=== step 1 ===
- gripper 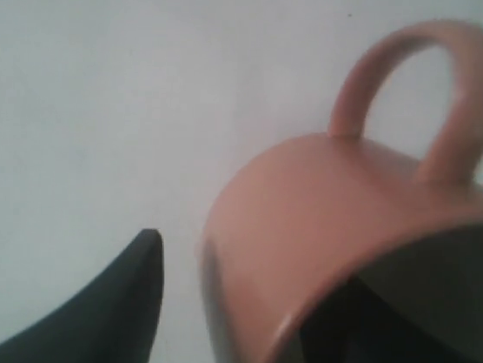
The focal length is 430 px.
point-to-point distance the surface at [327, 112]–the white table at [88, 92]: 88 mm
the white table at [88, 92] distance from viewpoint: 148 mm
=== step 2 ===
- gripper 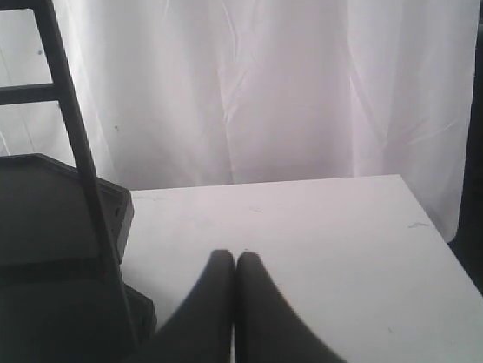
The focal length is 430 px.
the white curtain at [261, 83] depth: 771 mm
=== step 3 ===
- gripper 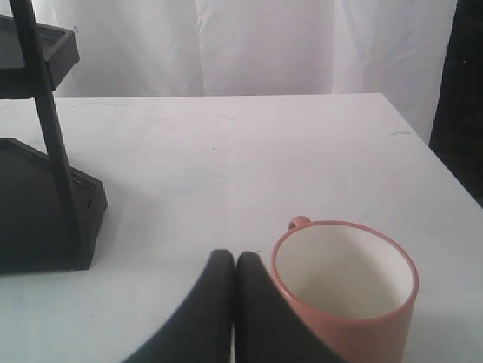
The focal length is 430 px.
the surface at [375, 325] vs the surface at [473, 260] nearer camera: the surface at [375, 325]
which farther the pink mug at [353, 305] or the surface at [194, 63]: the surface at [194, 63]
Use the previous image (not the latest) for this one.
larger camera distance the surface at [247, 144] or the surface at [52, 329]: the surface at [247, 144]
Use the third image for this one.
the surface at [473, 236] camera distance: 408 mm
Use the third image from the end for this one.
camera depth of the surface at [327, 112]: 164 mm
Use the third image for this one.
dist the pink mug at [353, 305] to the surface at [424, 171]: 268 mm
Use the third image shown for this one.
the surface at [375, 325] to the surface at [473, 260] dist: 216 mm
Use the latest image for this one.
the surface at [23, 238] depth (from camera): 400 mm
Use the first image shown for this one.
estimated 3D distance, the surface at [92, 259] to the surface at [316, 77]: 106 mm
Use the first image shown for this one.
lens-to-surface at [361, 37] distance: 163 mm
